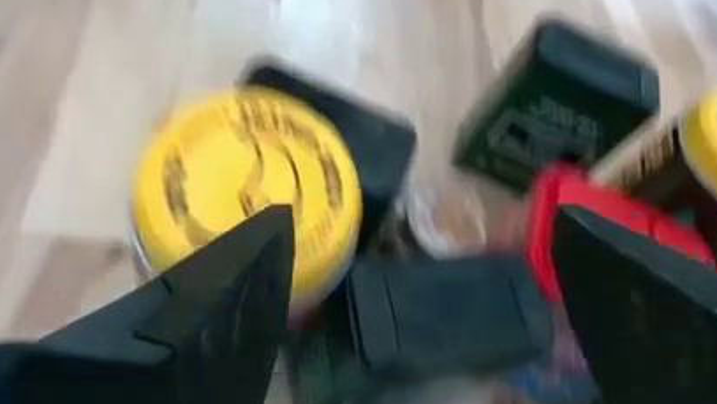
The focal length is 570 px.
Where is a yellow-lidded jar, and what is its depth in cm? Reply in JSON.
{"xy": [245, 154], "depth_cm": 12.5}
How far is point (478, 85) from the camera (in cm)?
32.3
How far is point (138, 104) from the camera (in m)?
0.247
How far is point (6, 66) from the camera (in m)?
0.238
